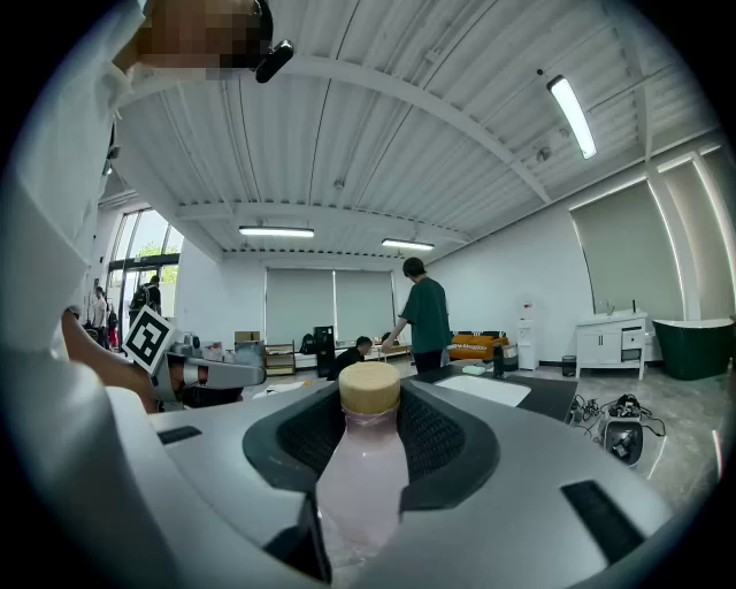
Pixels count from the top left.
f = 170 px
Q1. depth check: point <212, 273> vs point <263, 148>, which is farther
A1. point <212, 273>

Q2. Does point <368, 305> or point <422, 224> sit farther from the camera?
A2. point <368, 305>

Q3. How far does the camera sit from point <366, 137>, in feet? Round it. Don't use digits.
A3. five feet

